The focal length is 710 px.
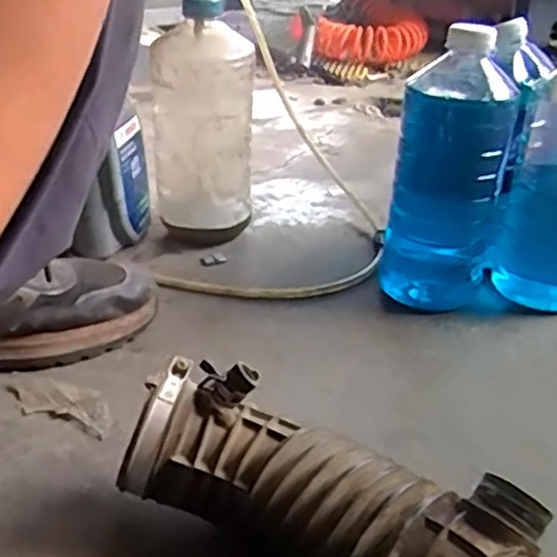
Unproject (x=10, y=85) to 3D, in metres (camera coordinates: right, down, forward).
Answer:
(-0.105, -0.075, 0.281)

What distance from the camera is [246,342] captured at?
64.7 centimetres

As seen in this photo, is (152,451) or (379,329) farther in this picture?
(379,329)

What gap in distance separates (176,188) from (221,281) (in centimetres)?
12.5

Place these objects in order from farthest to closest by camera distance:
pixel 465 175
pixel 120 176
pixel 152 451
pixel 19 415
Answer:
pixel 120 176, pixel 465 175, pixel 19 415, pixel 152 451

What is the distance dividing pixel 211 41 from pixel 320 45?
2.879ft

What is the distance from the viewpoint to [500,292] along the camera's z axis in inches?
28.25

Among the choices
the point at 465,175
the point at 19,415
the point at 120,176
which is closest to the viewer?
the point at 19,415

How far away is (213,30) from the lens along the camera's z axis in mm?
698

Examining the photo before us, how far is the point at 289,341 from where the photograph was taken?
2.129 feet

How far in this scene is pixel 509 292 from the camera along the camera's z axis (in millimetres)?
716

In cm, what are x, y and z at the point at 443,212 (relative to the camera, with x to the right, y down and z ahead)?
(15.6, -6.2, 66.7)

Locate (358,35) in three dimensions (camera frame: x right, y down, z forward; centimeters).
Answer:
(16.6, -50.1, 147.3)

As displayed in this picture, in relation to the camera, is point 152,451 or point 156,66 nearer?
point 152,451

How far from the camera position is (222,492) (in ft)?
1.305

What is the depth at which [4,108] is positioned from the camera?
0.925ft

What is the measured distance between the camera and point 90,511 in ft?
1.489

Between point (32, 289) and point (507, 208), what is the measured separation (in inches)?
17.63

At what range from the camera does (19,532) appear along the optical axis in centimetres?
44.5

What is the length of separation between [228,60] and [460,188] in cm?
25.4

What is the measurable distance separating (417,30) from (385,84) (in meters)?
0.190

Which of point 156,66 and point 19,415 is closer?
point 19,415

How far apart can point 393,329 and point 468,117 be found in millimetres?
200
